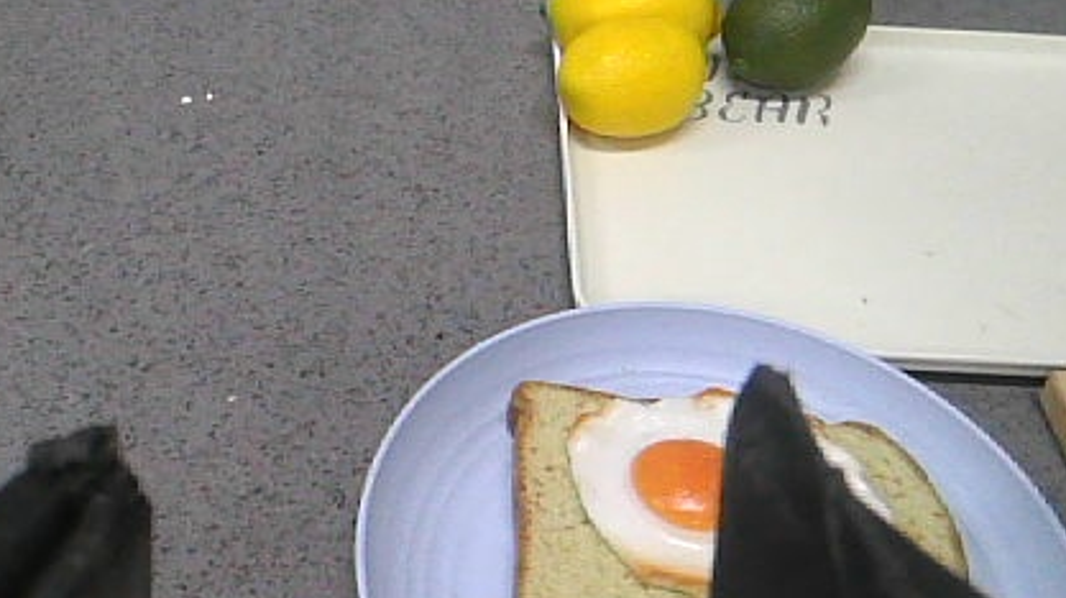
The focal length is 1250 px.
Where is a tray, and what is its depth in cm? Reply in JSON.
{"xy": [982, 203], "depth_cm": 58.3}
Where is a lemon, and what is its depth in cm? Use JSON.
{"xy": [630, 70], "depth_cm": 57.9}
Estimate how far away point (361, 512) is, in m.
0.386
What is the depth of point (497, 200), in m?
0.572
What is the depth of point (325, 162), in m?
0.589
